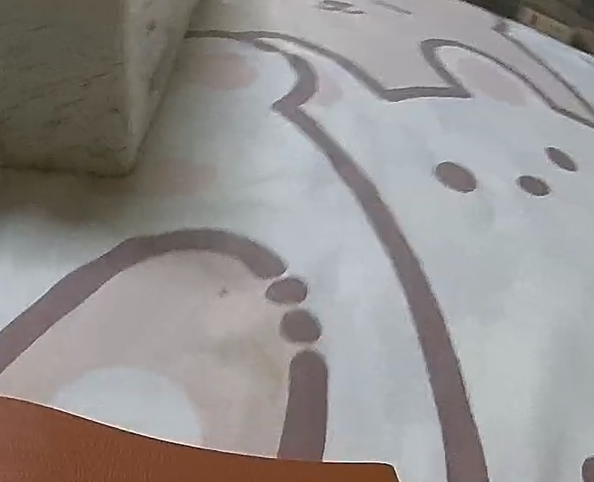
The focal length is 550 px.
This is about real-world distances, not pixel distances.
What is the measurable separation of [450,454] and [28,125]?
169mm

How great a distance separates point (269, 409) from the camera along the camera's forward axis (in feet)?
0.426

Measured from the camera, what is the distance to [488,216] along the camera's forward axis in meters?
0.214

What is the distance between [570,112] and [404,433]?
0.939 ft

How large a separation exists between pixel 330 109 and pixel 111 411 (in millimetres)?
179

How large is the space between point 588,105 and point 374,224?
0.263 meters

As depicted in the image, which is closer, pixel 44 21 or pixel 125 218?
pixel 44 21

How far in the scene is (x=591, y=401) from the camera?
0.153 m

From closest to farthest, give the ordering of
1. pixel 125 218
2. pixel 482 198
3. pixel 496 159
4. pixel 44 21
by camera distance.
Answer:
pixel 44 21, pixel 125 218, pixel 482 198, pixel 496 159

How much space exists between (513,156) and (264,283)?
0.540 ft

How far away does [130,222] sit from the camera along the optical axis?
172mm

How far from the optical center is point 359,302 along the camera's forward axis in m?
0.164

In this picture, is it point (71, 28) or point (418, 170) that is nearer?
point (71, 28)

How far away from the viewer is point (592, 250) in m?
0.216

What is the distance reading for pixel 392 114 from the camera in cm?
26.3

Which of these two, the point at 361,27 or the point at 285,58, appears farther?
the point at 361,27

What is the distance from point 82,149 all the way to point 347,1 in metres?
0.290

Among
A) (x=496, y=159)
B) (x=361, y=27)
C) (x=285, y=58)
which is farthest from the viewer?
(x=361, y=27)

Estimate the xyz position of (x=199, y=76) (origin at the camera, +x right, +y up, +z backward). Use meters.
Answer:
(-0.044, 0.081, -0.257)

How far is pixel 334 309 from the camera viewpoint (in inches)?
6.28

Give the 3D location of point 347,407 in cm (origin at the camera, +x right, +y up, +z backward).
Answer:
(1.4, -4.1, -13.5)

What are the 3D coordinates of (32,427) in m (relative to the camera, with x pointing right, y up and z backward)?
(-0.048, -0.034, -0.088)

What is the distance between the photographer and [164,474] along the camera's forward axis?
94 mm
